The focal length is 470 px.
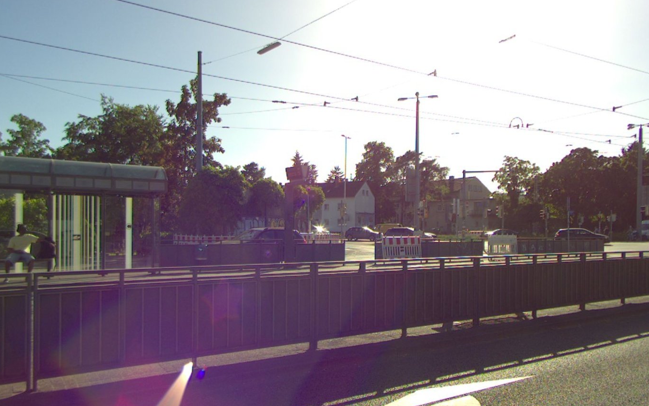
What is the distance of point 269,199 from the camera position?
27949 mm

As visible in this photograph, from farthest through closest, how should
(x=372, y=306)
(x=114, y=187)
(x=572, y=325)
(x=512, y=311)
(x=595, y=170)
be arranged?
1. (x=595, y=170)
2. (x=114, y=187)
3. (x=512, y=311)
4. (x=572, y=325)
5. (x=372, y=306)

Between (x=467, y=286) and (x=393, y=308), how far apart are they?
59.7 inches

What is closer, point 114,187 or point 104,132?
point 114,187

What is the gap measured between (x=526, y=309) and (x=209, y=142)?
2507 centimetres

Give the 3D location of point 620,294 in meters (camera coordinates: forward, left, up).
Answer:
(10.07, -6.00, -1.81)

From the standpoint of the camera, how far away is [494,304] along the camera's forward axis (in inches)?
287

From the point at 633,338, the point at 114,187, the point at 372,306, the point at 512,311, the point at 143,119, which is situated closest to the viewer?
the point at 372,306

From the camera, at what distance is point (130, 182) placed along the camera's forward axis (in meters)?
11.8

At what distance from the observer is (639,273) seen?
9.96m

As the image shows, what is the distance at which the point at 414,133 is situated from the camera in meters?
41.2

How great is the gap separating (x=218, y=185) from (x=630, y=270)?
61.6ft

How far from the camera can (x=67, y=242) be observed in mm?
12025

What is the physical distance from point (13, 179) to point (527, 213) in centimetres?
6880

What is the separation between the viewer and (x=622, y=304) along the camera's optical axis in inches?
350

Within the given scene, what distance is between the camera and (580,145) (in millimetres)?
77014

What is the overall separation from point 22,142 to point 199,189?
2541cm

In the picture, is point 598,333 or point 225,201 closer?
point 598,333

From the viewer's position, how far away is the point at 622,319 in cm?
800

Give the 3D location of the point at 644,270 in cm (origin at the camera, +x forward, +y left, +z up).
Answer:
(1015, -649, -134)

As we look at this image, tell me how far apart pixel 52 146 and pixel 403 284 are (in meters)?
41.9

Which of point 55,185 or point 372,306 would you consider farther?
point 55,185

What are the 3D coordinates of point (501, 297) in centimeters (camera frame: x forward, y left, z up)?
(738, -268, -139)
